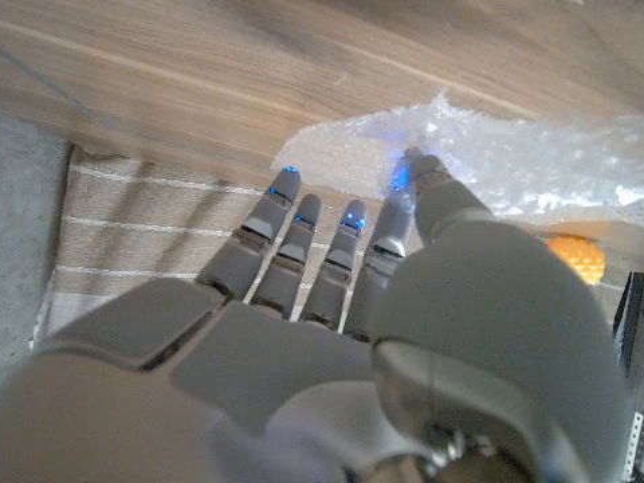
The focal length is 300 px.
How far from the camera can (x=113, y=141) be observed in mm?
609

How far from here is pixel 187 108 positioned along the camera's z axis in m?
0.345

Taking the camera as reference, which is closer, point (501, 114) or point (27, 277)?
point (501, 114)

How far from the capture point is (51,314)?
0.739m

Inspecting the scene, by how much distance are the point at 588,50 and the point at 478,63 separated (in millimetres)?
49

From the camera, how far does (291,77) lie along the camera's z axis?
23.0 centimetres

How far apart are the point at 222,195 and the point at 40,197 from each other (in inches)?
14.68

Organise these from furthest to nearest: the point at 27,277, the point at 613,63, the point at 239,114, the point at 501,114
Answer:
the point at 27,277, the point at 239,114, the point at 501,114, the point at 613,63

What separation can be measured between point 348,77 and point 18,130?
2.398 ft

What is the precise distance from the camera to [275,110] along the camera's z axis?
0.971ft

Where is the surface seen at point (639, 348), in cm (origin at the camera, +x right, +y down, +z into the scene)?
(190.0, 59.1, 165.2)

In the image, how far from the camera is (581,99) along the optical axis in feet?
0.570

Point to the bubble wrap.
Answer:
(549, 153)

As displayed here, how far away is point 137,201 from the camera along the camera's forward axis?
0.759 metres

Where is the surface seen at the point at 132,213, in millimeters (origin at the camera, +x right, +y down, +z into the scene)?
(-459, -60, 758)

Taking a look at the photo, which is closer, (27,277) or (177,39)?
(177,39)

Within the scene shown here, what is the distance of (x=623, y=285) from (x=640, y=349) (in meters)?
1.235

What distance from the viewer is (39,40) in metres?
0.274
